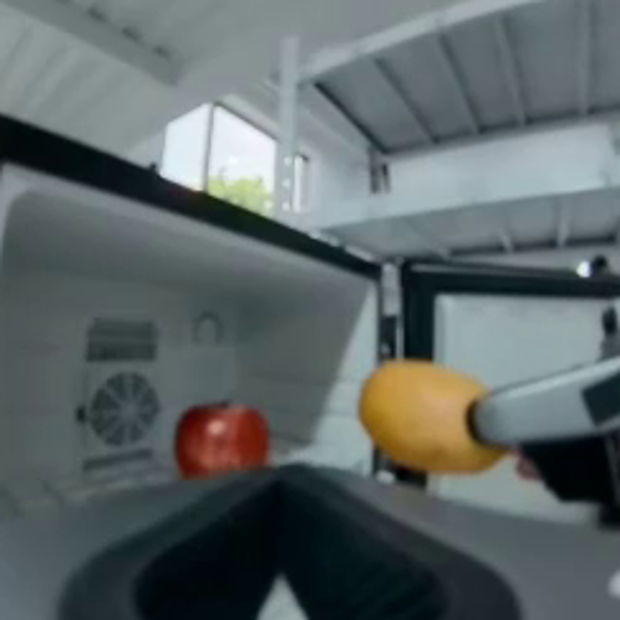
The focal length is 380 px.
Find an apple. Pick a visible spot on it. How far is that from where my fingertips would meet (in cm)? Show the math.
Where the fingertips would meet: pixel (299, 452), depth ≈ 11.0 cm
Apple: pixel (222, 438), depth ≈ 27.3 cm
Forward = object depth − fingertip depth = 27.3 − 11.0 = 16.3 cm
Right of the fingertips ≈ -4.6 cm
Down from the fingertips ≈ 6.8 cm
Total distance = √(forward² + right² + down²) = √(16.3² + (-4.6)² + 6.8²) = 18.3 cm
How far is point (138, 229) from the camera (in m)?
0.214
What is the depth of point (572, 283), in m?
0.411
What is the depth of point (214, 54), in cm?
212.7
